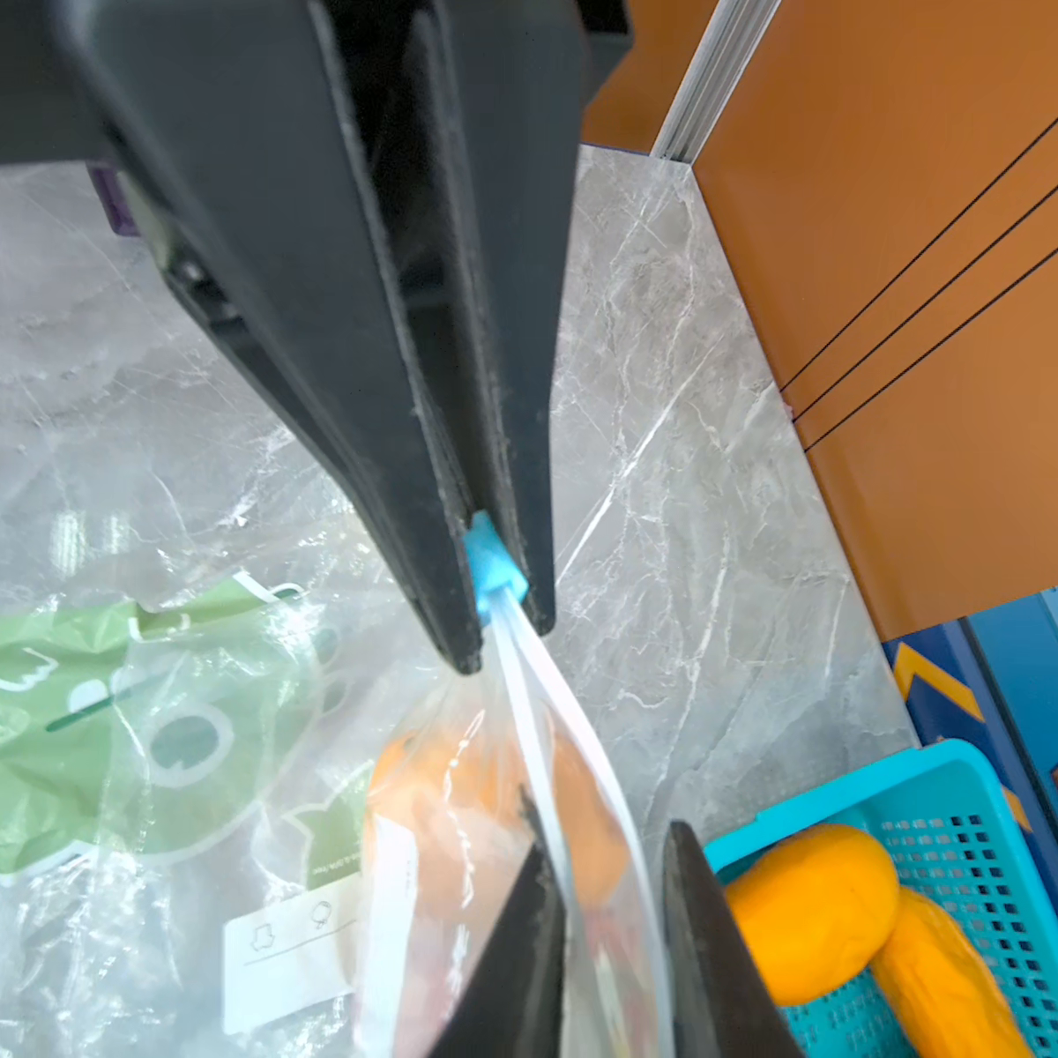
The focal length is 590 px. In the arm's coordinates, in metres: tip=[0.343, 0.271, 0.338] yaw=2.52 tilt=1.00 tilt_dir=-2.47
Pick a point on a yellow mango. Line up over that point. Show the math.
Yellow mango: pixel (814, 901)
Spot straight below the gripper: (620, 855)
Offset right in the picture ≈ 0.245 m
Offset up in the picture ≈ -0.026 m
Picture right, in the arm's axes = (cos(yaw), sin(yaw)) = (cos(2.52), sin(2.52)) = (-0.813, 0.582)
Picture up, in the arm's axes = (-sin(yaw), cos(yaw)) = (-0.582, -0.813)
Move = offset right × picture right + offset up × picture up = 0.245 × (-0.813, 0.582) + (-0.026) × (-0.582, -0.813) = (-0.184, 0.164) m
Target = tip + move = (0.343, 0.271) + (-0.184, 0.164) = (0.159, 0.435) m
Distance to move = √((-0.184)² + 0.164²) = 0.246 m
Lined up to begin with (within 0.02 m)? 0.246 ≥ 0.02, so no
